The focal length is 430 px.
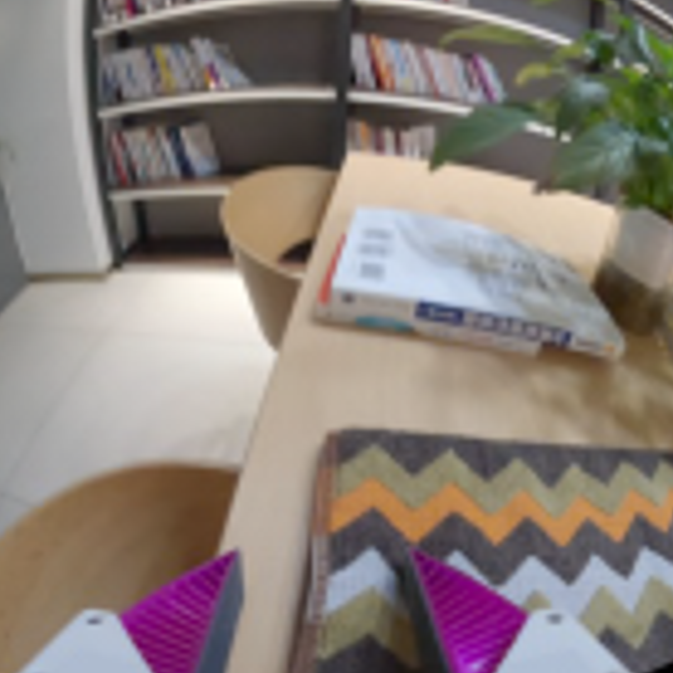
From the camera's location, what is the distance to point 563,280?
0.383 meters

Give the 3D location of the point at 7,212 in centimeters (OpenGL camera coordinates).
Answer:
(-168.1, 71.8, -164.5)

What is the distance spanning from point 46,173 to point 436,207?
6.111ft

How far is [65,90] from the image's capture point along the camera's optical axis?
4.249 ft

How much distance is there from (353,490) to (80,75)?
78.29 inches

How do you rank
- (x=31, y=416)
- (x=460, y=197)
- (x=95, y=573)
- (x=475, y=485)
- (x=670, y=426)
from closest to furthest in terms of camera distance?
1. (x=475, y=485)
2. (x=95, y=573)
3. (x=670, y=426)
4. (x=460, y=197)
5. (x=31, y=416)

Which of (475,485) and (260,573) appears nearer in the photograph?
(260,573)

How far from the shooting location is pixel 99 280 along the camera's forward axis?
6.250 feet

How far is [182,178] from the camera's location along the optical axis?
5.812ft

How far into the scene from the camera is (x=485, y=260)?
0.386m

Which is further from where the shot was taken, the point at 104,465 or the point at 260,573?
the point at 104,465

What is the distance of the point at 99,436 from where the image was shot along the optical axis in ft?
3.809

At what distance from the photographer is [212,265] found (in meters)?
1.943

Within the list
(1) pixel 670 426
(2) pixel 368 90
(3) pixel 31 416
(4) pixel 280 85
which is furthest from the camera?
(4) pixel 280 85

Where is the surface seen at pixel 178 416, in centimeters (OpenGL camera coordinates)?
(-49.0, -24.1, -124.3)

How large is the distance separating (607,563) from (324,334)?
0.853 ft

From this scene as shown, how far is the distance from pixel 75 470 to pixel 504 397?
48.10 inches

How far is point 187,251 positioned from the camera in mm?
2067

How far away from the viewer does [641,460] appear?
0.227 metres

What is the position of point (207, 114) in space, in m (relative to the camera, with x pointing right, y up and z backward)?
(-0.583, 1.060, -1.741)

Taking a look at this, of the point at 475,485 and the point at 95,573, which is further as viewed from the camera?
the point at 95,573

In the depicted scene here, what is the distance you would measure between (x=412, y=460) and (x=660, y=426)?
0.239 metres

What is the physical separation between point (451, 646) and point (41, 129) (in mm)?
2159
